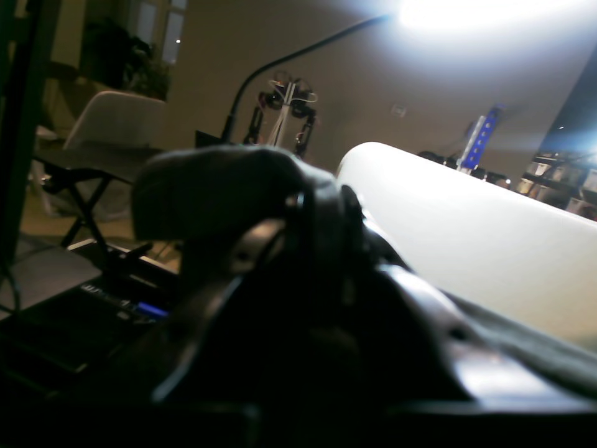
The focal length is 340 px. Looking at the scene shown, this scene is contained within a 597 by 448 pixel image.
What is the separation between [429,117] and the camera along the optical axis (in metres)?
2.480

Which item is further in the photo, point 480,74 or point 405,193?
point 480,74

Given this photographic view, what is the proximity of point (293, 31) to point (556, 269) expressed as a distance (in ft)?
9.381

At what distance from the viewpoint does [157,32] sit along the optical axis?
3.202m

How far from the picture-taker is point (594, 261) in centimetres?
60.2

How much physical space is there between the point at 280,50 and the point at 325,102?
2.314ft

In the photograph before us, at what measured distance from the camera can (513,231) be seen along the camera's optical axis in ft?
2.023

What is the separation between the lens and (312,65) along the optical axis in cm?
261.8

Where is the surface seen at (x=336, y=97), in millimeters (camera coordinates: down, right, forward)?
(-979, 295, 2611)

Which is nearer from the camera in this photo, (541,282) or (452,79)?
(541,282)

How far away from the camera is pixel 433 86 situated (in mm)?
2440

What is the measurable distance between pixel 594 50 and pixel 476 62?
780mm

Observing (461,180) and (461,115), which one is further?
(461,115)

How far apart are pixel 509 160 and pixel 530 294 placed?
85.47 inches

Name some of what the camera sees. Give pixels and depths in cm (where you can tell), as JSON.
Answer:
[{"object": "grey chair", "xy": [109, 131]}, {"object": "pale curved panel", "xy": [501, 249], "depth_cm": 62.9}, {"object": "gooseneck lamp", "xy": [283, 59]}]

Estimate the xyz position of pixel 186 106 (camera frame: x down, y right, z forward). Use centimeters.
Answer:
(-108.5, -102.7, 319.0)

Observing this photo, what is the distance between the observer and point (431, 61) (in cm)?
241.5

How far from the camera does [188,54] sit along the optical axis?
3094mm
